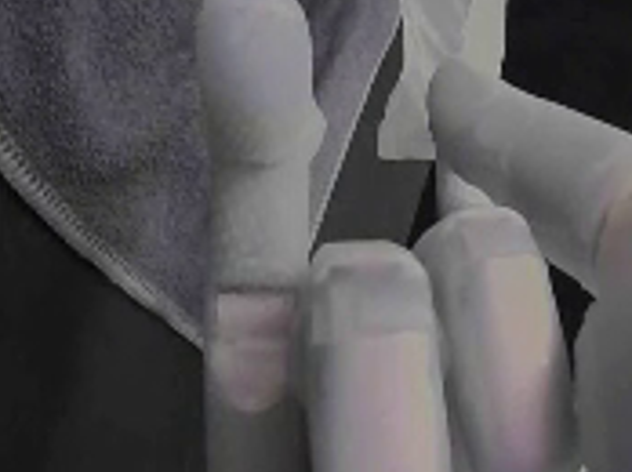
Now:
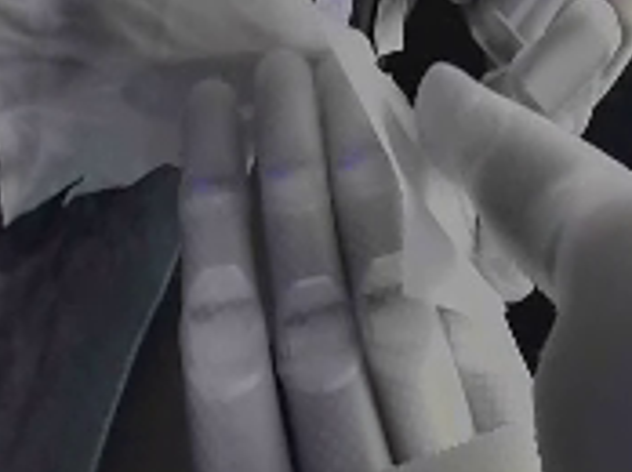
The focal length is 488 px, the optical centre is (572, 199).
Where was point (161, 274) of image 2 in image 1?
[392, 19]
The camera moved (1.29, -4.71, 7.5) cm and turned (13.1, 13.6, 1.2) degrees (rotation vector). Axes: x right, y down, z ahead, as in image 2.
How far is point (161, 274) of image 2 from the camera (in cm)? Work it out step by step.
In image 1: (392, 19)
Lens distortion: too large to triangulate
Estimated depth: about 16.4 cm
